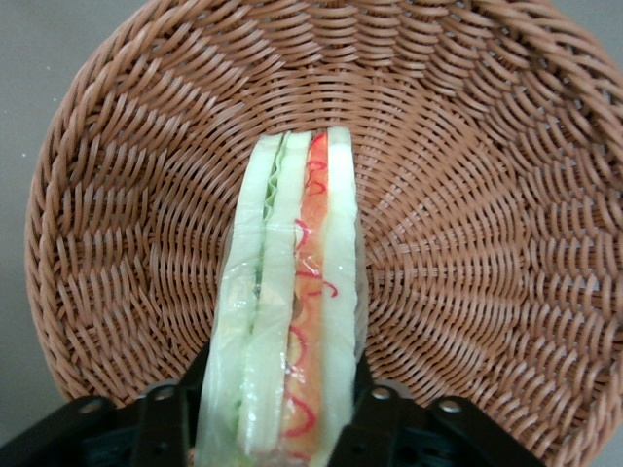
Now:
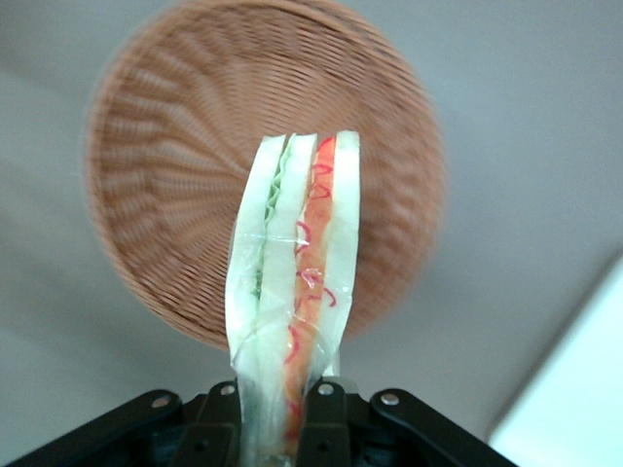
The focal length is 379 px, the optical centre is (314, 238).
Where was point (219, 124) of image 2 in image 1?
hidden
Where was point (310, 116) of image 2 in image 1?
[435, 189]
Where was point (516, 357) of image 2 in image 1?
out of view
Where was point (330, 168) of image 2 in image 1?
moved
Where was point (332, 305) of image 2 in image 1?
moved
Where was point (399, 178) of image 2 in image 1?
[546, 326]
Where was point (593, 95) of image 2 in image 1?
out of view
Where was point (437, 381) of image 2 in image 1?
out of view
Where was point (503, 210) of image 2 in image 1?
out of view
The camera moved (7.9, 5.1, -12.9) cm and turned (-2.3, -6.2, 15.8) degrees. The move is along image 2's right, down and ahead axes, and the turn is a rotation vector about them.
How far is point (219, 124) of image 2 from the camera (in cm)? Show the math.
Same point in image 1: hidden, so can't triangulate
Depth ≈ 33.7 cm
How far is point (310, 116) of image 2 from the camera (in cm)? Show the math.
Same point in image 1: (435, 189)
Lens distortion: small
Corrected for the turn = (435, 189) rotated by (2.3, 6.2, -15.8) degrees = (461, 133)
Disparity in x = 461 − 310 = 151 px
Pixels from centre = 461 − 314 = 147 px
Depth = (focal length × move right − pixels from centre × move ahead) ÷ disparity = (379 × 7.9 − 147 × (-12.9)) ÷ 151 = (2994.1 − (-1896.3)) ÷ 151 = 4890.4 ÷ 151 = 32.4 cm
